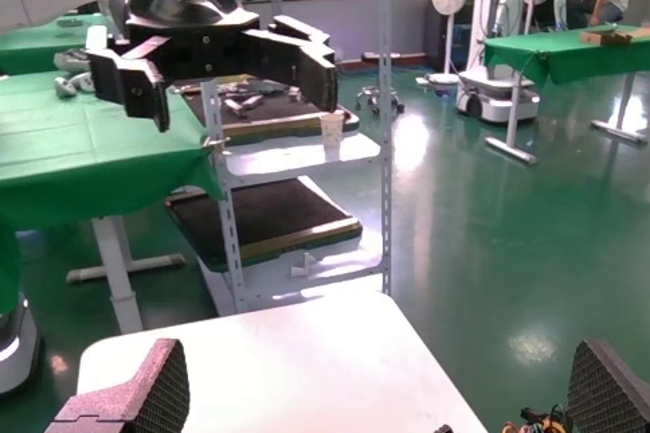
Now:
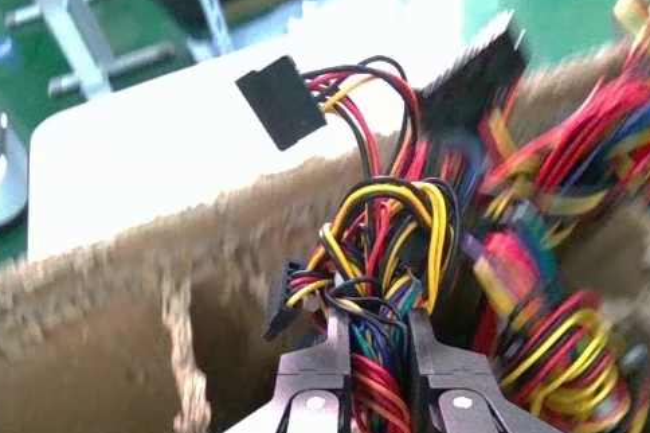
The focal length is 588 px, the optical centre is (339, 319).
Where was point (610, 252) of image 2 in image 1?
out of view
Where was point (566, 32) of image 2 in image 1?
[514, 297]
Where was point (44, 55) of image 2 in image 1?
[72, 248]
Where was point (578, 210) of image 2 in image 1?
out of view
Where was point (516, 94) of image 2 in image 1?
out of view
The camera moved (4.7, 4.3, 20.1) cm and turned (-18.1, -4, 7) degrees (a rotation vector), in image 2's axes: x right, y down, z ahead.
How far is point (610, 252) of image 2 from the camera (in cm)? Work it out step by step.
In image 1: out of view, so can't triangulate
Depth ≈ 22.1 cm
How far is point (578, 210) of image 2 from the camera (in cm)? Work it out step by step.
In image 1: out of view, so can't triangulate
Depth ≈ 20.4 cm
